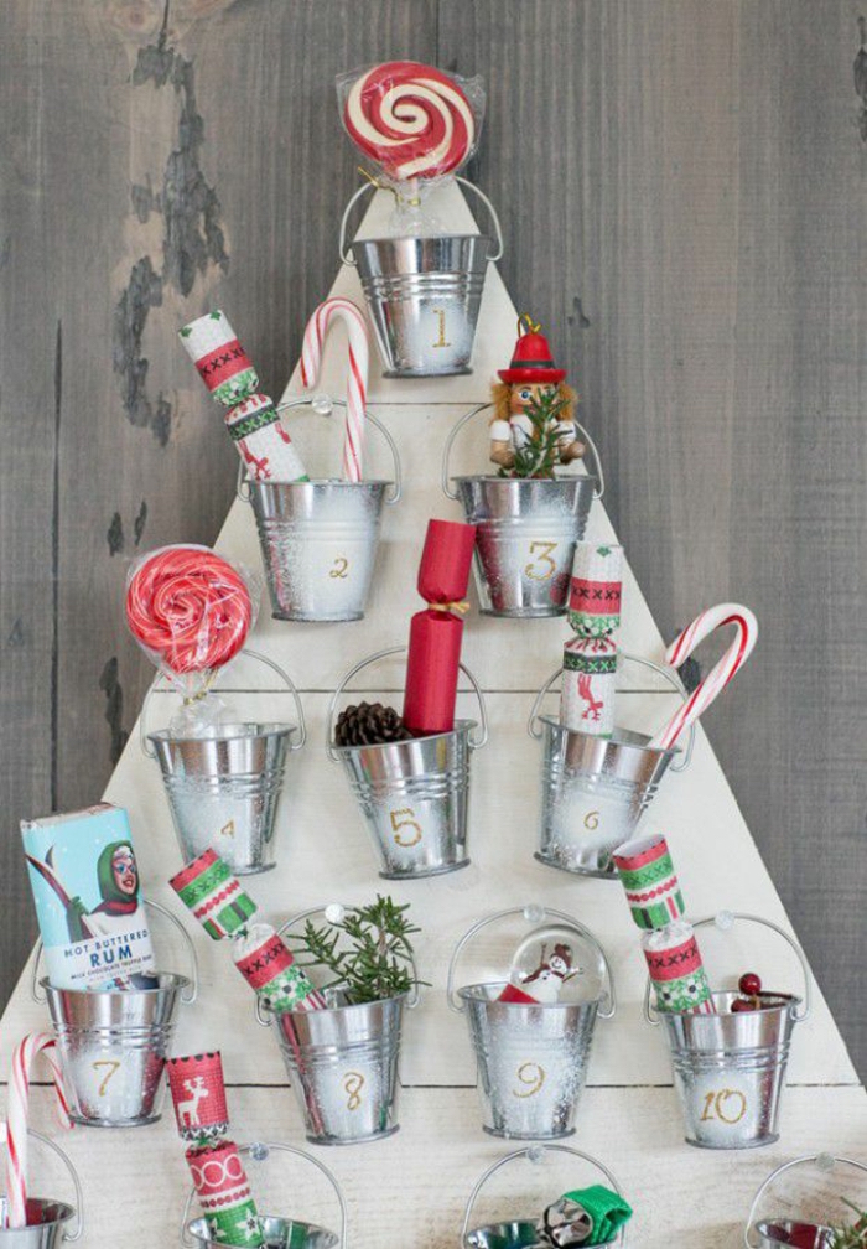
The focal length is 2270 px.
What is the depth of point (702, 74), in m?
1.471
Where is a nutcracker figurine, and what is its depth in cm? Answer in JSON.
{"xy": [533, 410], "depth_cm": 134.3}
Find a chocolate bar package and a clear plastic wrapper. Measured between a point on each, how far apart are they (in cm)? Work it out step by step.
Chocolate bar package: pixel (89, 900), depth ≈ 134.7 cm
Clear plastic wrapper: pixel (191, 623), depth ≈ 133.9 cm
Offset across the image ≈ 17.5 cm
Depth offset = 134.7 − 133.9 = 0.8 cm
Straight-line distance = √(offset across the image² + depth offset²) = √(17.5² + 0.8²) = 17.5 cm
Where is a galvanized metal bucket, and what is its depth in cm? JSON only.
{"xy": [343, 1062], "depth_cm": 131.0}
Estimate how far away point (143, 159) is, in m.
1.488
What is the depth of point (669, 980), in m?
1.313
